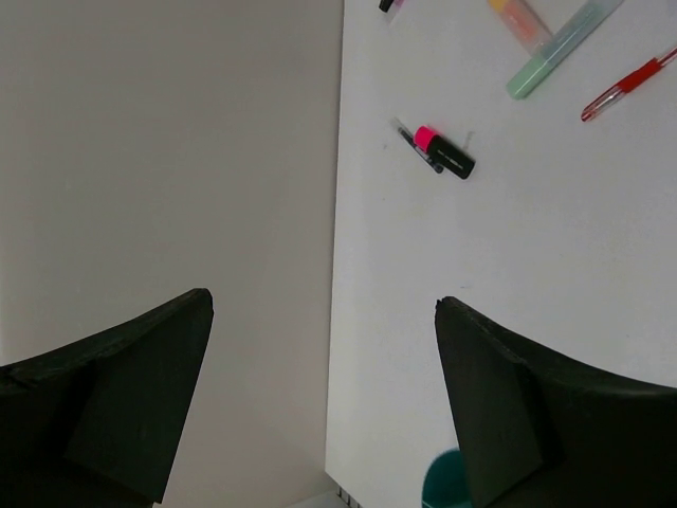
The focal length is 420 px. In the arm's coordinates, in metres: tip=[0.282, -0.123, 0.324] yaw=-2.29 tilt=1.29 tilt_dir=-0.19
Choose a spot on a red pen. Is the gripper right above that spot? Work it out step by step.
Red pen: pixel (657, 64)
Spot straight below the gripper: right of the picture
Offset right in the picture ~ -0.014 m
Offset up in the picture ~ 0.190 m
Picture right, in the arm's axes = (cos(yaw), sin(yaw)) = (cos(-2.29), sin(-2.29)) = (-0.659, -0.752)
Picture up, in the arm's axes = (-sin(yaw), cos(yaw)) = (0.752, -0.659)
Move = offset right * picture right + offset up * picture up = -0.014 * (-0.659, -0.752) + 0.190 * (0.752, -0.659) = (0.152, -0.115) m
Goal = tip + move = (0.282, -0.123) + (0.152, -0.115) = (0.434, -0.238) m
Distance to move = sqrt(0.152**2 + (-0.115)**2) = 0.191 m
Lined up (within 0.02 m)? 0.191 >= 0.02, so no
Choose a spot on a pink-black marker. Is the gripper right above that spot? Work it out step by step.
Pink-black marker: pixel (445, 153)
Spot straight below the gripper: right of the picture
Offset right in the picture ~ -0.235 m
Offset up in the picture ~ 0.181 m
Picture right, in the arm's axes = (cos(yaw), sin(yaw)) = (cos(-2.29), sin(-2.29)) = (-0.659, -0.752)
Picture up, in the arm's axes = (-sin(yaw), cos(yaw)) = (0.752, -0.659)
Move = offset right * picture right + offset up * picture up = -0.235 * (-0.659, -0.752) + 0.181 * (0.752, -0.659) = (0.291, 0.057) m
Goal = tip + move = (0.282, -0.123) + (0.291, 0.057) = (0.573, -0.066) m
Distance to move = sqrt(0.291**2 + 0.057**2) = 0.297 m
Lined up (within 0.02 m)? 0.297 >= 0.02, so no
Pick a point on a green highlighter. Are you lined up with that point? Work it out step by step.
Green highlighter: pixel (586, 20)
Spot straight below the gripper: right of the picture
Offset right in the picture ~ -0.060 m
Offset up in the picture ~ 0.252 m
Picture right, in the arm's axes = (cos(yaw), sin(yaw)) = (cos(-2.29), sin(-2.29)) = (-0.659, -0.752)
Picture up, in the arm's axes = (-sin(yaw), cos(yaw)) = (0.752, -0.659)
Move = offset right * picture right + offset up * picture up = -0.060 * (-0.659, -0.752) + 0.252 * (0.752, -0.659) = (0.229, -0.121) m
Goal = tip + move = (0.282, -0.123) + (0.229, -0.121) = (0.511, -0.244) m
Distance to move = sqrt(0.229**2 + (-0.121)**2) = 0.259 m
Lined up (within 0.02 m)? 0.259 >= 0.02, so no
